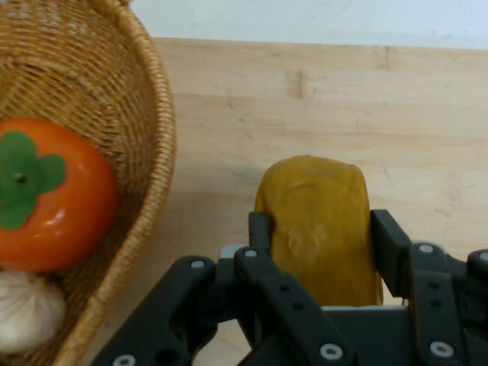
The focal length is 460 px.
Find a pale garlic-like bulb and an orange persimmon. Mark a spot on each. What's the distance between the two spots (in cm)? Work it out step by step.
Pale garlic-like bulb: at (27, 309), depth: about 25.4 cm
Orange persimmon: at (53, 194), depth: about 24.6 cm
Offset across the image: about 6.5 cm
Depth offset = 25.4 - 24.6 = 0.8 cm
Straight-line distance = sqrt(offset across the image^2 + depth offset^2) = sqrt(6.5^2 + 0.8^2) = 6.5 cm
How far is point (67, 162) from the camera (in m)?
0.25
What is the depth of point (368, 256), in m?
0.18
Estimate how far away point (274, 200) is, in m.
0.20
